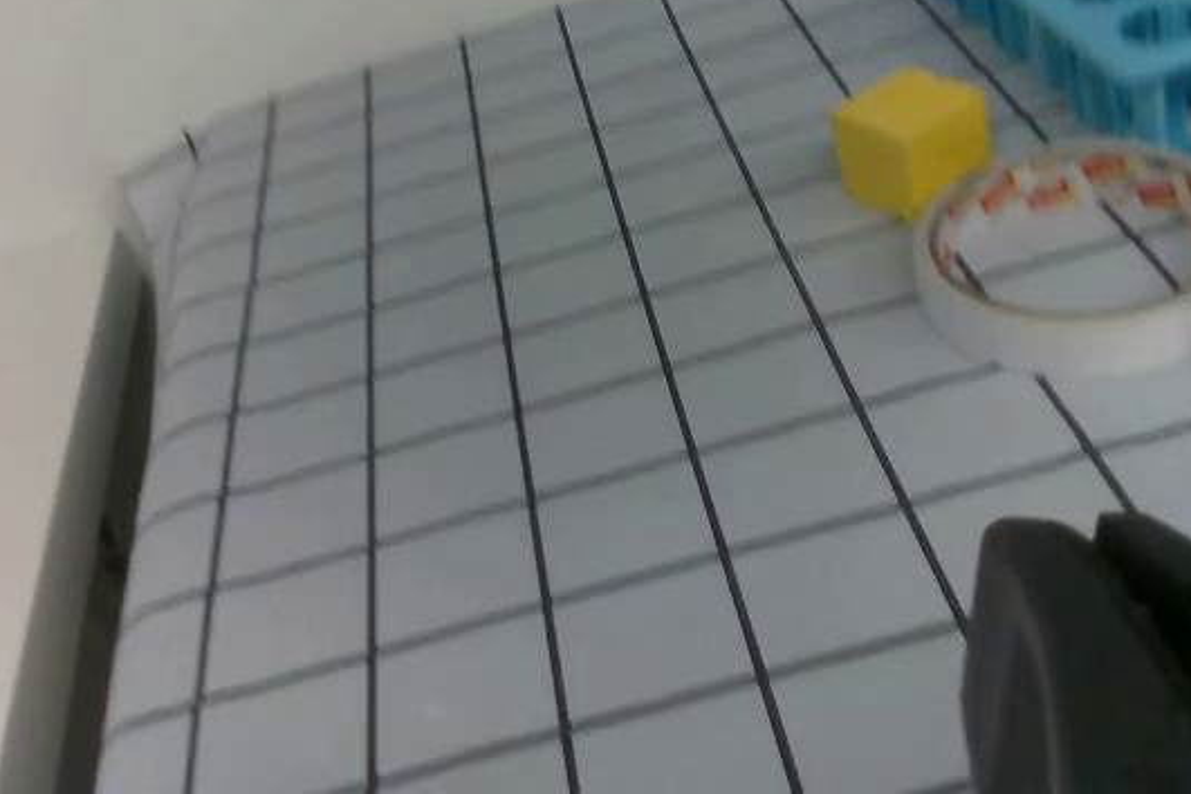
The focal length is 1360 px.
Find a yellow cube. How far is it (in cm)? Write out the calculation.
Location: (909, 133)
Opposite edges: (845, 188), (970, 88)
Size in the image = √((970 - 845)² + (188 - 88)²) = 160 px
True size ≈ 5.5 cm
Distance from the camera = focal length × true size / size in the image = 1360 × 5.5 / 160 = 46.8 cm
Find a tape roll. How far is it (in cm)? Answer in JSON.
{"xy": [1014, 194], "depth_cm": 45.0}
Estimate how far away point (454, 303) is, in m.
0.503
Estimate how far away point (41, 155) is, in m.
0.710
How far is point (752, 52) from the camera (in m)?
0.604
